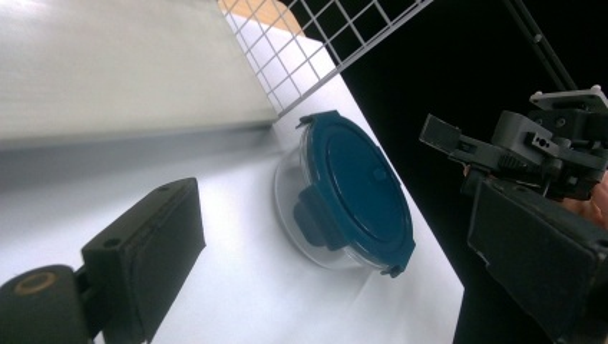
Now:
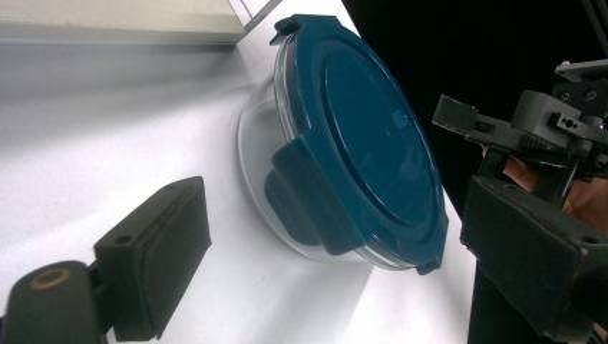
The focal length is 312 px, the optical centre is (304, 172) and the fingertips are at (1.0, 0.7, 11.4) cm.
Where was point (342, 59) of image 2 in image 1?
[340, 137]
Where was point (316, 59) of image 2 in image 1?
[324, 138]
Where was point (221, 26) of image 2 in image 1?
[263, 116]
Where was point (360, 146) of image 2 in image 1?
[350, 192]
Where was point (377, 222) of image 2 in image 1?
[360, 235]
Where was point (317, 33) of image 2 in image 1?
[325, 122]
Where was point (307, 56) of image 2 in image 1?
[318, 136]
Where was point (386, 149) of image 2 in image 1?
[368, 194]
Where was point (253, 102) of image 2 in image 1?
[284, 162]
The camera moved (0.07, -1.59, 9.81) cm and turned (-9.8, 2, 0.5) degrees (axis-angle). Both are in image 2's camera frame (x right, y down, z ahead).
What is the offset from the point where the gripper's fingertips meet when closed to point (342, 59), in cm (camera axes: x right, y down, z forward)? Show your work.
In image 1: (340, 137)
Lens distortion: small
Without the rotation = (340, 137) rotated by (9.8, -2, -0.5) degrees = (329, 81)
Shift in y = 81 - 59 = 22 px
Pixels from centre = 81 - 172 = -91 px
Depth = (focal length * move down - pixels from centre * move ahead) / shift = (312 * (-1.59) - (-91) * 9.81) / 22 = (-496.08 - (-892.71)) / 22 = 396.63 / 22 = 18.0 cm
Right of the camera = (x - centre x) * depth / focal length = (342 - 304) * 18.0 / 312 = 2.2 cm
Down from the camera = (y - centre y) * depth / focal length = (59 - 172) * 18.0 / 312 = -6.5 cm
From the fingertips = (right, down, depth) - fingertips = (2.2, -6.5, 18.0) - (1.0, 0.7, 11.4) = (1.2, -7.2, 6.6) cm
If I closed now, would that point be between the fingertips? no
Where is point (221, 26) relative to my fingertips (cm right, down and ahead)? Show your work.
In image 1: (263, 116)
Lens distortion: small
Without the rotation = (263, 116) rotated by (9.8, -2, -0.5) degrees = (249, 59)
Shift in y = 59 - 26 = 33 px
Pixels from centre = 59 - 172 = -113 px
Depth = (focal length * move down - pixels from centre * move ahead) / shift = (312 * (-1.59) - (-113) * 9.81) / 33 = (-496.08 - (-1108.53)) / 33 = 612.45 / 33 = 18.6 cm
Right of the camera = (x - centre x) * depth / focal length = (221 - 304) * 18.6 / 312 = -4.9 cm
Down from the camera = (y - centre y) * depth / focal length = (26 - 172) * 18.6 / 312 = -8.7 cm
From the fingertips = (right, down, depth) - fingertips = (-4.9, -8.7, 18.6) - (1.0, 0.7, 11.4) = (-5.9, -9.4, 7.2) cm
If I closed now, would that point be between the fingertips? no
